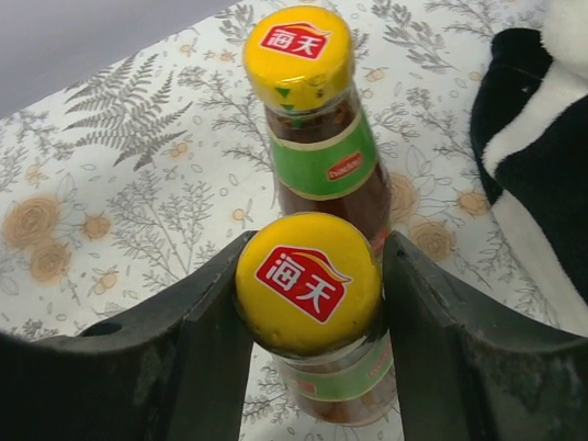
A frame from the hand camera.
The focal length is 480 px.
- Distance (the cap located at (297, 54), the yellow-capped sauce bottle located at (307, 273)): 6.4 centimetres
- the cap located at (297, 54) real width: 3.1 centimetres
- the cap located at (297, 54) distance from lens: 13.4 centimetres
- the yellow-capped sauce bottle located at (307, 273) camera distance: 10.5 centimetres
